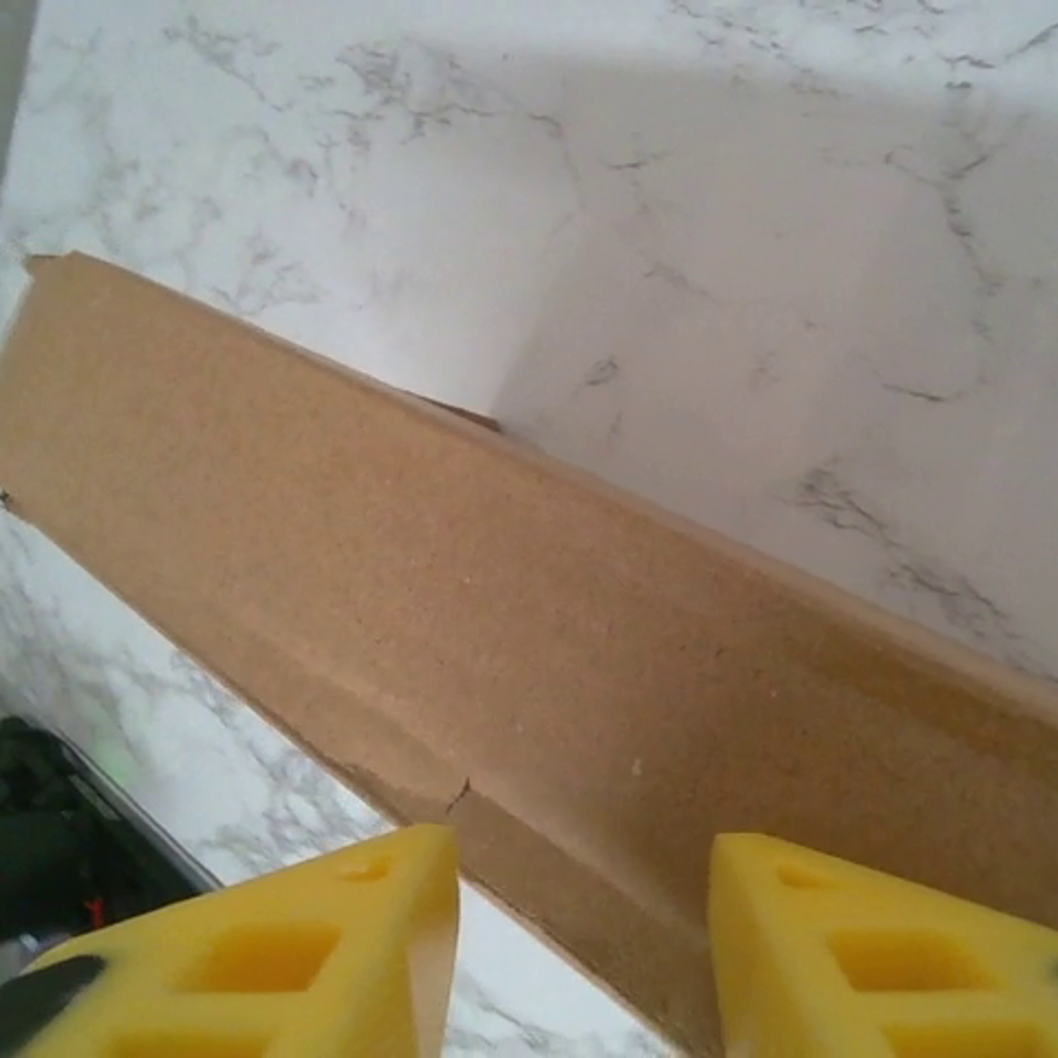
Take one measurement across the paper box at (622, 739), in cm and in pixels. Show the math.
True size ≈ 5.3 cm
Endpoints: (536, 930), (714, 538)
Apparent size = √((714 - 536)² + (930 - 538)²) = 431 px
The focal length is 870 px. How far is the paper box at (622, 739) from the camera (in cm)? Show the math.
Distance = focal length · true size / apparent size = 870 · 5.3 / 431 = 10.7 cm
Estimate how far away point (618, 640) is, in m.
0.109
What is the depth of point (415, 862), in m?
0.080
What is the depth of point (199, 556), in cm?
14.8
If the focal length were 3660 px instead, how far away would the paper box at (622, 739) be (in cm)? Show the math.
Distance = focal length · true size / apparent size = 3660 · 5.3 / 431 = 45.0 cm
